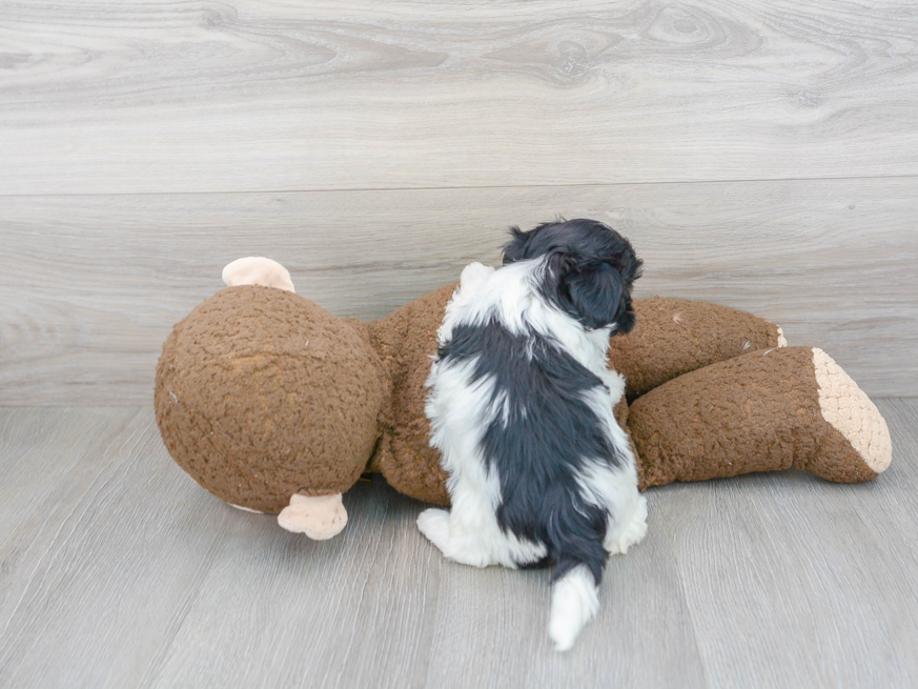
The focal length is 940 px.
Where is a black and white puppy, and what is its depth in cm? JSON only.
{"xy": [538, 416], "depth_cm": 63.0}
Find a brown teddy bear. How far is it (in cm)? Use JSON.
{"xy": [365, 400], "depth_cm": 66.8}
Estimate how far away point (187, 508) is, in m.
0.736
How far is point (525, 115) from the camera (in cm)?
76.1
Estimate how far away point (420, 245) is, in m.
0.803
